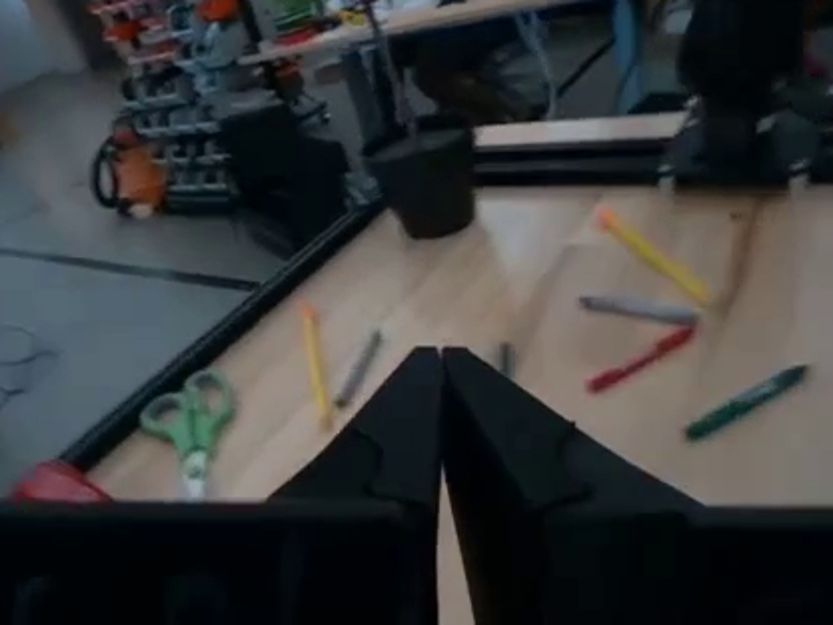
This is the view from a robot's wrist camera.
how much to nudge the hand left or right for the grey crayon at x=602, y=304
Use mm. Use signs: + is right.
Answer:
148
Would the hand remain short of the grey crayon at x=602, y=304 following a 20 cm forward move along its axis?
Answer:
Yes
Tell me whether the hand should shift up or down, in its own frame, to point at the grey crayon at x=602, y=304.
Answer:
down
